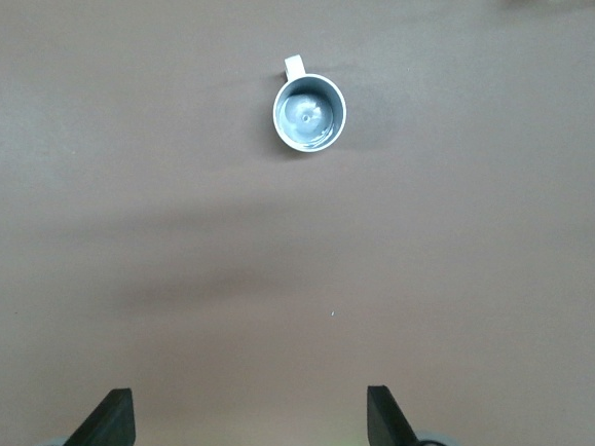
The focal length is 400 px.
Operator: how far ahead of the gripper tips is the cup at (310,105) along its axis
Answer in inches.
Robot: 15.4 inches
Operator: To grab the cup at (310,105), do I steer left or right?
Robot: right
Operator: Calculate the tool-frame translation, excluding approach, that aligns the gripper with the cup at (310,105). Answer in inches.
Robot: right 2.3 inches / up 8.1 inches
